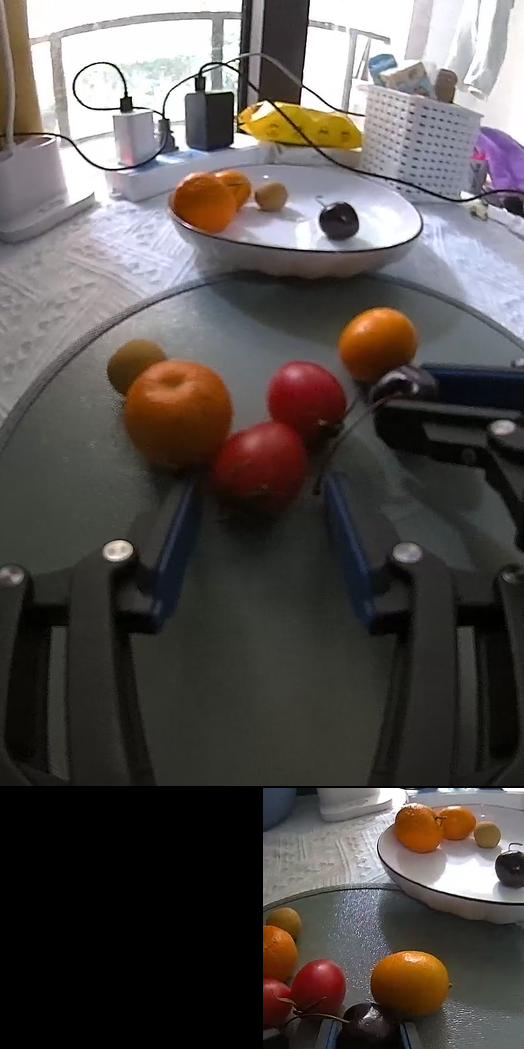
How far from the camera would you say the dark plum at (368,1030) is? (in mm) Digits only. -> 105
From the camera's point of view, is the round grey mat at (514,1019) or the spot at (478,794) farther away? -> spot at (478,794)
Assess if the spot at (339,856) is at a larger distance from the camera than the spot at (508,994). Answer yes or no. -> Yes.
What is the depth value of the spot at (305,870)? (in mm) Digits only. -> 266
camera to the spot at (521,895) distance pls
(in mm) Digits only. -> 182
